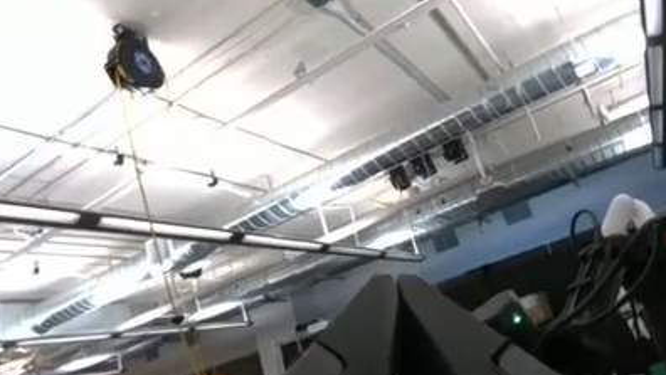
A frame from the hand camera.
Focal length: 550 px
Q1. Next: the spot at [380, 56] or the spot at [342, 143], which is closer to the camera? Use a full sentence.
A1. Between the spot at [342, 143] and the spot at [380, 56], the nearer to the camera turns out to be the spot at [380, 56].

Q2. Work out how far the spot at [79, 63] is from the camera's viewpoint. Tell me briefly.
A2. The camera depth at the spot at [79, 63] is 2.84 meters.

Q3. depth from camera for the spot at [350, 195]
Use a full sentence.
A3. Measured from the camera, the spot at [350, 195] is 5.01 meters away.

Q4. distance from camera to the spot at [318, 170]? Use a full sentence.
A4. Measured from the camera, the spot at [318, 170] is 4.34 meters away.

Q5. Work out how far the spot at [570, 142] is from the camera's viewpoint. Use a full sentence.
A5. From the lens, the spot at [570, 142] is about 4.63 meters away.

Q6. In this picture, how far from the camera is the spot at [587, 369]? Use a full sentence.
A6. Relative to the camera, the spot at [587, 369] sits at a depth of 0.53 meters.

Q7. Give an estimate of the distance between the spot at [79, 63] and the spot at [350, 195]. Use a full sentence.
A7. The real-world distance between the spot at [79, 63] and the spot at [350, 195] is approximately 2.71 meters.

